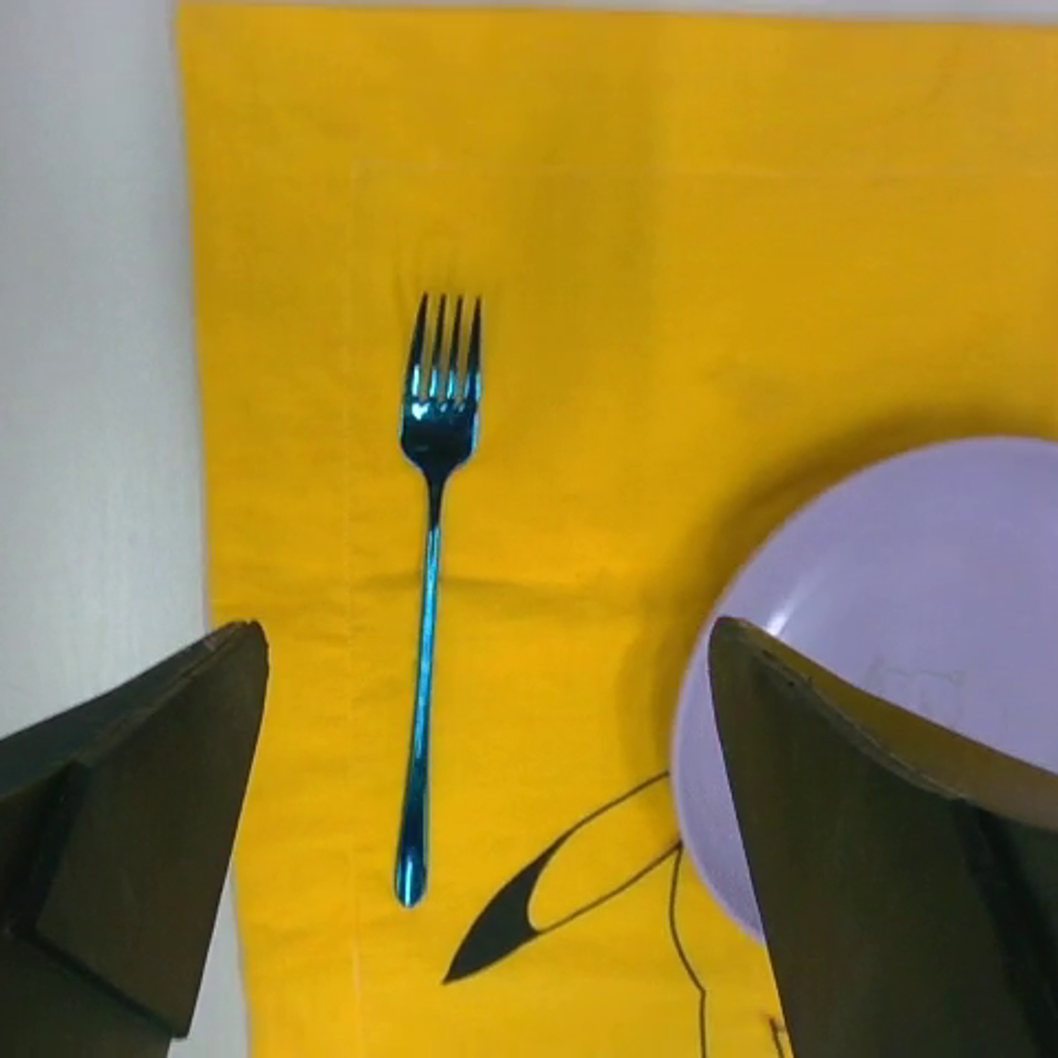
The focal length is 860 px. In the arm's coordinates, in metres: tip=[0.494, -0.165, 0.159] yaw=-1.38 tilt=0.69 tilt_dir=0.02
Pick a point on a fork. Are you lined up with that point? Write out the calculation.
Fork: pixel (433, 596)
Where the gripper would land, going straight down: (435, 517)
Error right in the picture ≈ -0.001 m
Error up in the picture ≈ -0.026 m
Picture right, in the arm's axes = (cos(yaw), sin(yaw)) = (cos(-1.38), sin(-1.38)) = (0.190, -0.982)
Picture up, in the arm's axes = (-sin(yaw), cos(yaw)) = (0.982, 0.190)
Move = error right · picture right + error up · picture up = -0.001 · (0.190, -0.982) + (-0.026) · (0.982, 0.190) = (-0.026, -0.004) m
Goal = tip + move = (0.494, -0.165) + (-0.026, -0.004) = (0.468, -0.169) m
Distance to move = √((-0.026)² + (-0.004)²) = 0.026 m
Lined up (within 0.02 m)? 0.026 ≥ 0.02, so no
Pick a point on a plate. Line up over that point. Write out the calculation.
Plate: pixel (964, 640)
Where the gripper would land, going straight down: (435, 517)
Error right in the picture ≈ 0.183 m
Error up in the picture ≈ -0.049 m
Picture right, in the arm's axes = (cos(yaw), sin(yaw)) = (cos(-1.38), sin(-1.38)) = (0.190, -0.982)
Picture up, in the arm's axes = (-sin(yaw), cos(yaw)) = (0.982, 0.190)
Move = error right · picture right + error up · picture up = 0.183 · (0.190, -0.982) + (-0.049) · (0.982, 0.190) = (-0.013, -0.189) m
Goal = tip + move = (0.494, -0.165) + (-0.013, -0.189) = (0.481, -0.354) m
Distance to move = √((-0.013)² + (-0.189)²) = 0.189 m
Lined up to begin with (within 0.02 m)? 0.189 ≥ 0.02, so no
